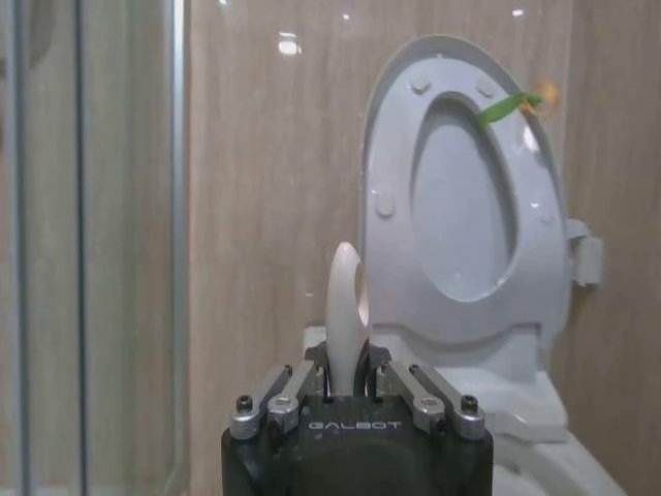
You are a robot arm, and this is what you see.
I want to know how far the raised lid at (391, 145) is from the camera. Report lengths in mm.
approximately 638 millimetres
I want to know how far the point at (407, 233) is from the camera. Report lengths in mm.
approximately 576 millimetres
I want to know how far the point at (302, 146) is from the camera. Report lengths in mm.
approximately 912 millimetres
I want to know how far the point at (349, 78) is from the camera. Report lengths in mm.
approximately 927 millimetres
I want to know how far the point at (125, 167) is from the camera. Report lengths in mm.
approximately 615 millimetres
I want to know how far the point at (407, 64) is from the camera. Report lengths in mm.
approximately 700 millimetres
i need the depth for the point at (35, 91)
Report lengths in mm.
approximately 418 millimetres
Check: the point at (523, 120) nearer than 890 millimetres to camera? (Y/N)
Y
